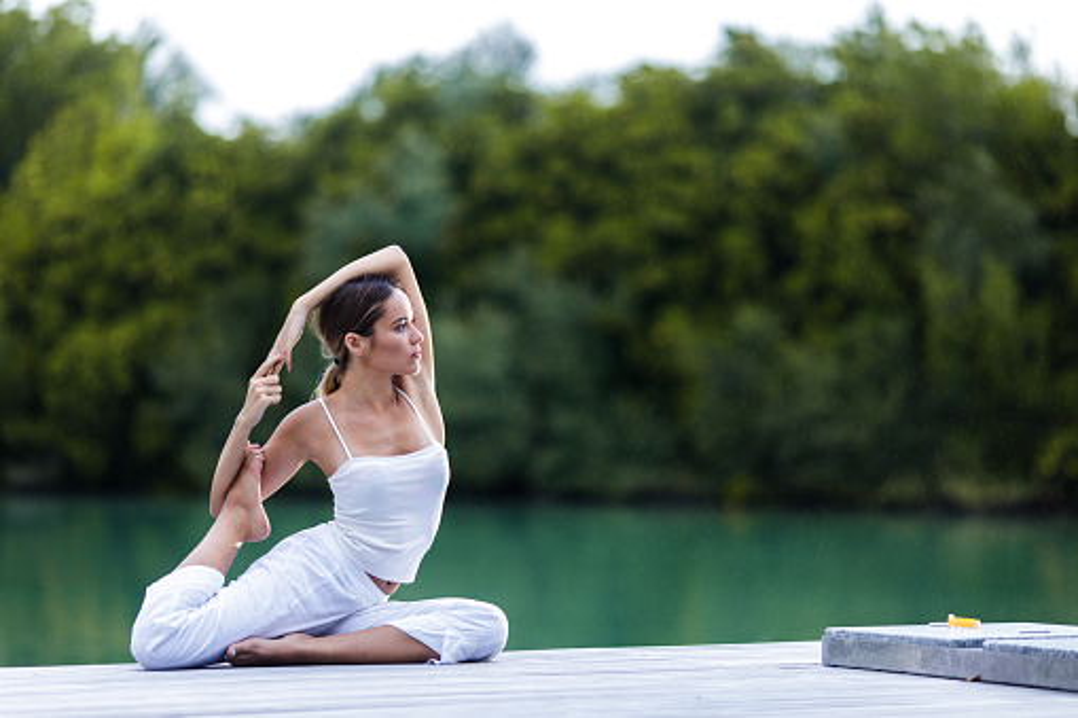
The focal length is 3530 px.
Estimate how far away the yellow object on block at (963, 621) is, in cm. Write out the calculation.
Opposite edges: (947, 620), (981, 623)
Actual size ≈ 9.3 cm
Apparent size = √((981 − 947)² + (623 − 620)²) = 34 px
Distance = focal length × actual size ÷ apparent size = 3530 × 9.3 ÷ 34 = 965.6 cm
